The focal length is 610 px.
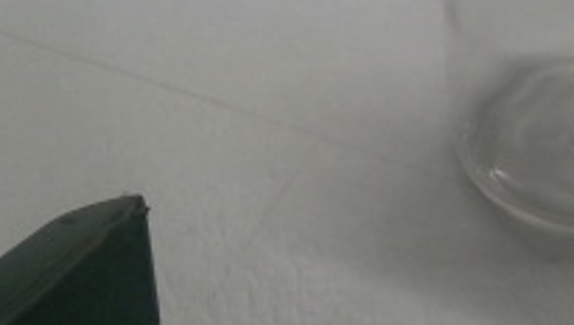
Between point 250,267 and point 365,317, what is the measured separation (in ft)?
0.130

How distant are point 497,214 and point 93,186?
13.7 cm

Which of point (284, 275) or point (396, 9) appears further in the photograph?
point (396, 9)

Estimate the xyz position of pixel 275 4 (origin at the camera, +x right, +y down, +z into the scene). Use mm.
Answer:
(-4, -68, 268)

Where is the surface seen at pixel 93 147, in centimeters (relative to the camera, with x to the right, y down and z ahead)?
(-6.8, -0.5, 23.6)

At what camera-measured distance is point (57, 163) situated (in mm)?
234

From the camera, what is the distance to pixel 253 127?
22.4cm

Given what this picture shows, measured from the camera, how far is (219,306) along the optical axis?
0.181 meters

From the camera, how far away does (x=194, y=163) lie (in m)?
0.219

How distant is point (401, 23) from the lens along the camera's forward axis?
24.3 cm

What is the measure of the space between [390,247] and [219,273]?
0.052 metres

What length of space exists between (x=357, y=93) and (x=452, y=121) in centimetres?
3.8

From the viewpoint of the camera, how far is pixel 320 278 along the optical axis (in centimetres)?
17.9

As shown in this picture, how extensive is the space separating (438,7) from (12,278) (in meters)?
0.209

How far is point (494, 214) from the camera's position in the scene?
17.8 cm

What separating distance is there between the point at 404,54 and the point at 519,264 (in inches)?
3.89

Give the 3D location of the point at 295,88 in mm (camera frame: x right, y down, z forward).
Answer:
(4, -28, 233)

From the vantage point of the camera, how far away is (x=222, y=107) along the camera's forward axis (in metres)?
0.235

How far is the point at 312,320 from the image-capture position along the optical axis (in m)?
0.172
